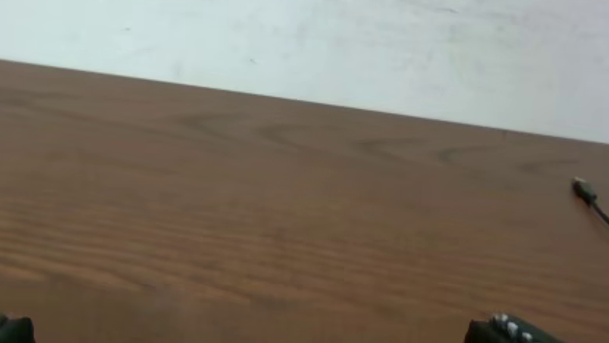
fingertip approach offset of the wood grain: 227 millimeters
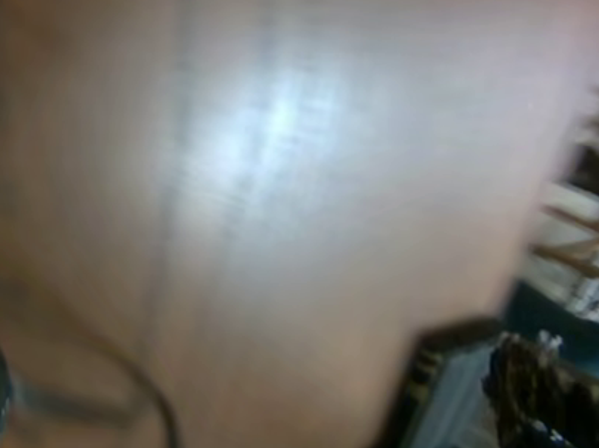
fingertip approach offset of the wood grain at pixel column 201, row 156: 93 millimeters
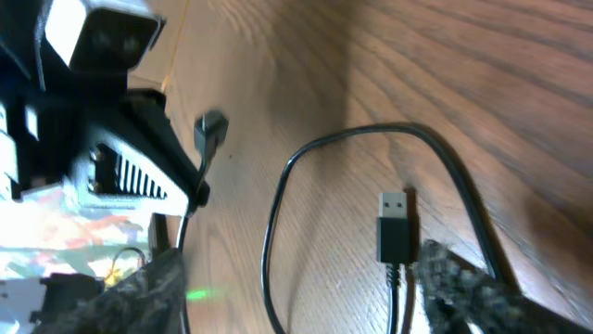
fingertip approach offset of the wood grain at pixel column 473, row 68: 61 millimeters
